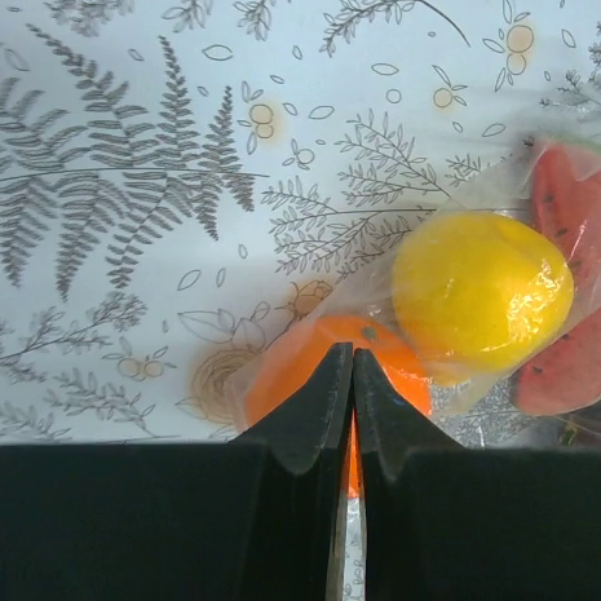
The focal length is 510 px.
- To push the yellow fruit at column 484, row 287 off the farther of the photo's left and right edges, which side of it do I poke, left or right?
- right
- Would turning the camera to the right make the yellow fruit at column 484, row 287 drift toward the edge of the frame?
- no
